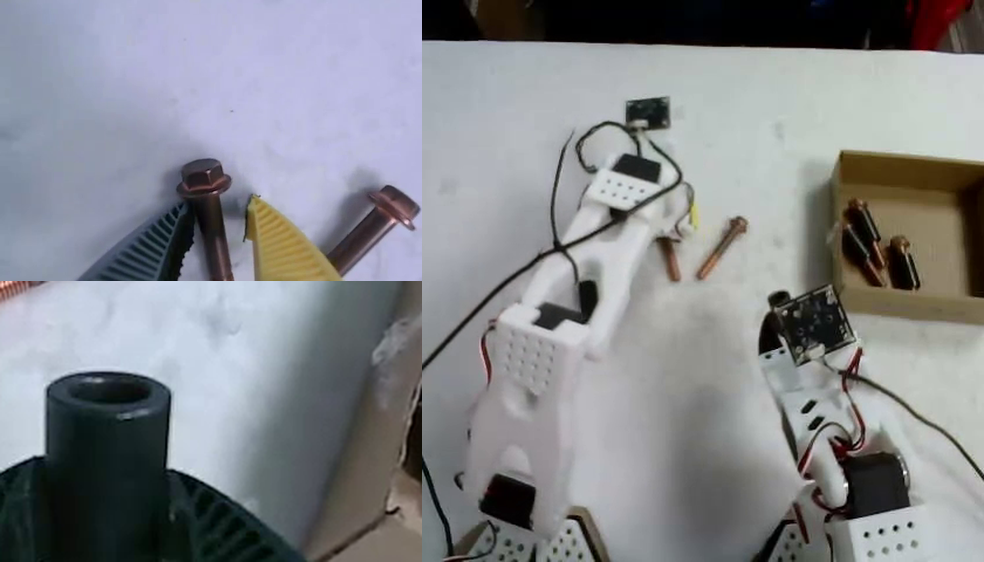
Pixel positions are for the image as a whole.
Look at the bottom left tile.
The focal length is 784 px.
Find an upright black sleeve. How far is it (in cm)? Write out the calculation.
Location: (106, 444)
Endpoints: (45, 499), (167, 502)
Size in pixels = √((167 − 45)² + (502 − 499)²) = 122 px
Real size ≈ 2.1 cm
Depth = focal length × real size ÷ size in pixels = 784 × 2.1 ÷ 122 = 13.5 cm
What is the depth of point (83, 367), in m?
0.236
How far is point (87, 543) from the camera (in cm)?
13.0
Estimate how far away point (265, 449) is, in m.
0.234
